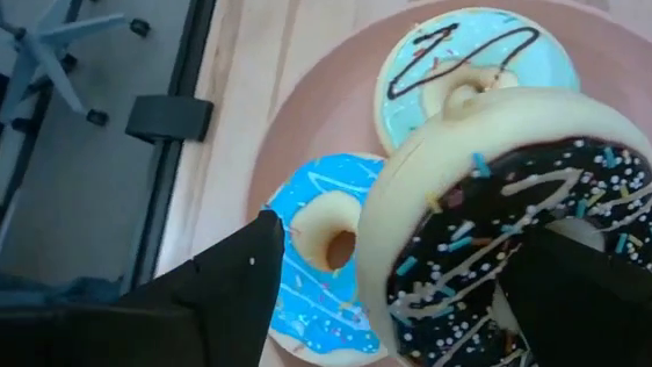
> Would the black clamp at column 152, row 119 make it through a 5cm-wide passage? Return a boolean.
True
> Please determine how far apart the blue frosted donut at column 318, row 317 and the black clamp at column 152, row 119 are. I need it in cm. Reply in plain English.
15.0cm
